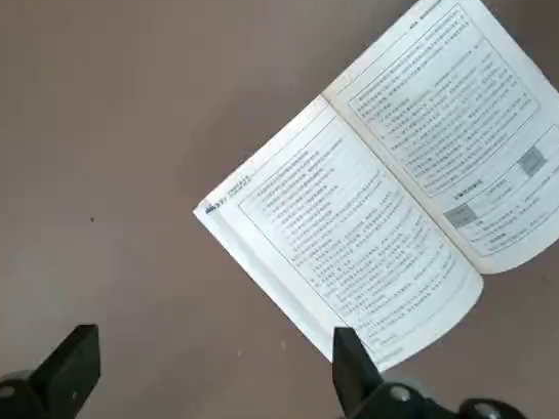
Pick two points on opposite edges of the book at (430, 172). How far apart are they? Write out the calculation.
Physical size ≈ 32.1 cm
Opposite edges: (281, 310), (540, 71)
Size in the image = √((540 − 281)² + (310 − 71)²) = 352 px
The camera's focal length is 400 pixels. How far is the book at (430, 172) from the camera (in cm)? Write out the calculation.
Distance = focal length × physical size ÷ size in the image = 400 × 32.1 ÷ 352 = 36.5 cm
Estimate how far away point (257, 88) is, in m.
0.37
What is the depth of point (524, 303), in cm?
39.8
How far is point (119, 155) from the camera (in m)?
0.37
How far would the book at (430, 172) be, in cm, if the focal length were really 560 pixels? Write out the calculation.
Distance = focal length × physical size ÷ size in the image = 560 × 32.1 ÷ 352 = 51.1 cm
